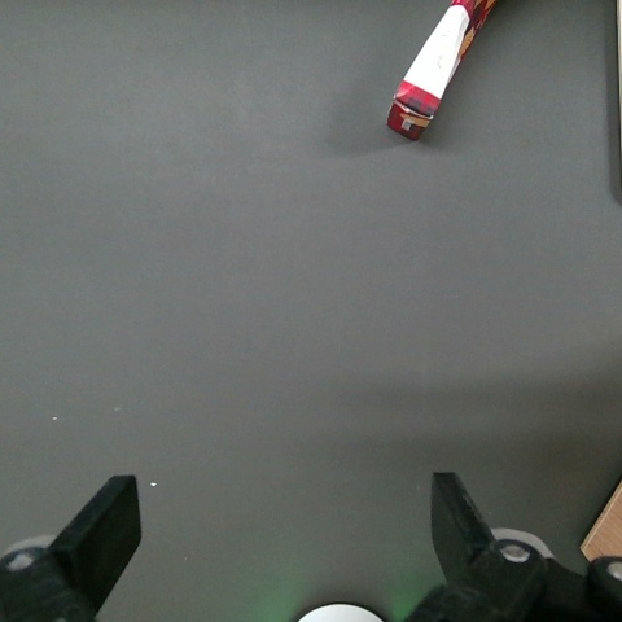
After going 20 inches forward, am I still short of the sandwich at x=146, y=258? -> No sandwich in view, so I can't say.
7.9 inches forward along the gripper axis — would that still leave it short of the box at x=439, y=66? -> Yes
